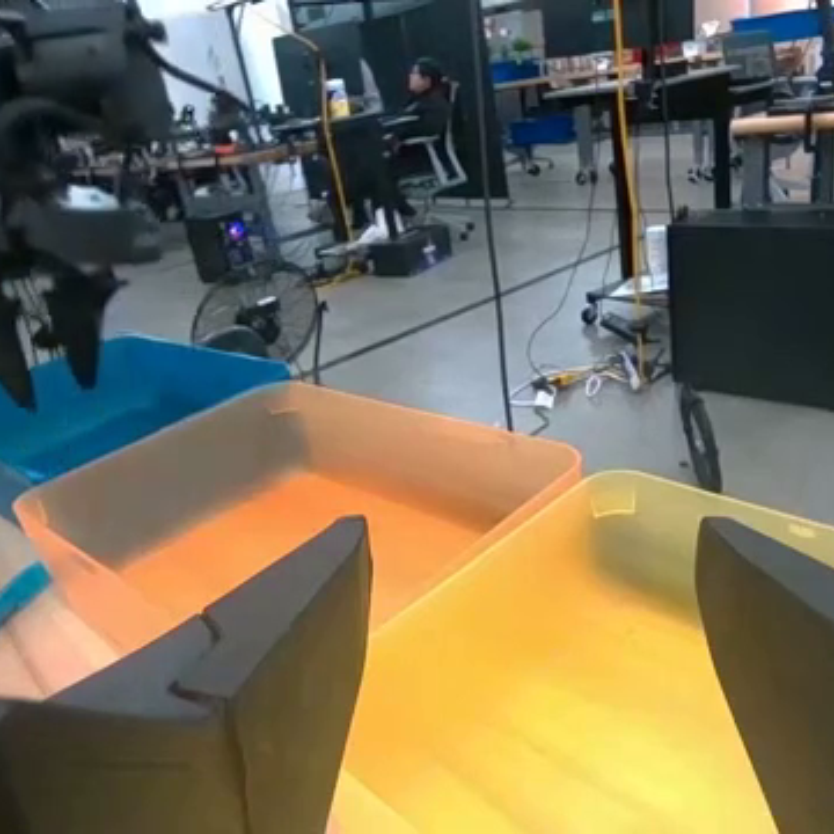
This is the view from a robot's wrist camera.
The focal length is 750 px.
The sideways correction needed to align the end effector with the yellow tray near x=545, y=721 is 2 cm right.
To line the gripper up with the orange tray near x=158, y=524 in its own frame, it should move 20 cm left and 17 cm down.
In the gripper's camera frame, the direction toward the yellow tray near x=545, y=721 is down.
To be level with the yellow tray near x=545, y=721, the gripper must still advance 14 cm.
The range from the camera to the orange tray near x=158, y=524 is 46 cm.
